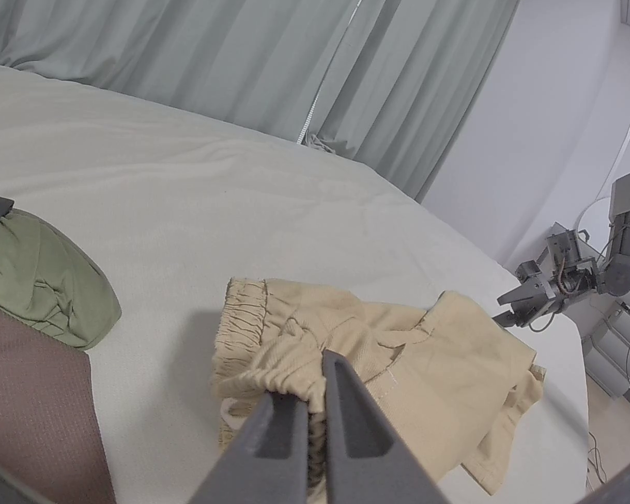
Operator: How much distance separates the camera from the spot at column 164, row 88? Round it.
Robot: 33 inches
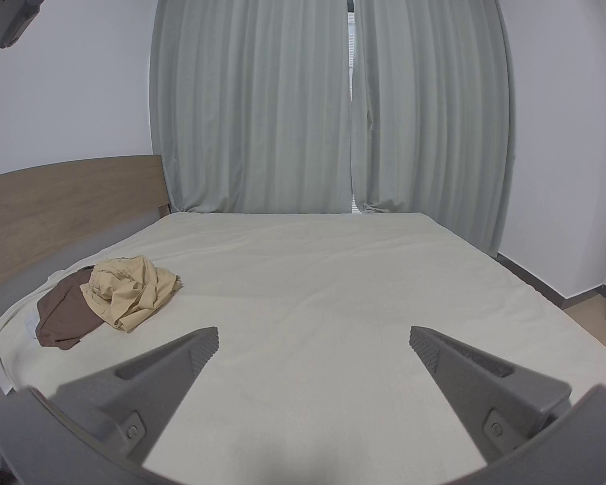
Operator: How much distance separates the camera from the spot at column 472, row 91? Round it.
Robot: 38 inches
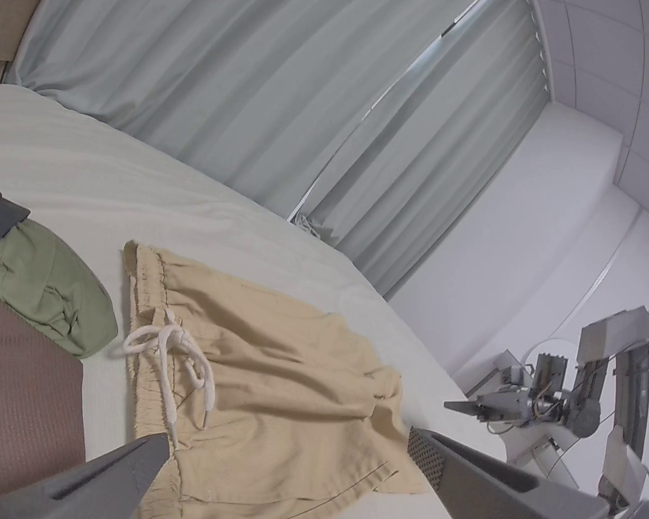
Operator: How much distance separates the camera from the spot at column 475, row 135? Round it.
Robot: 68 inches
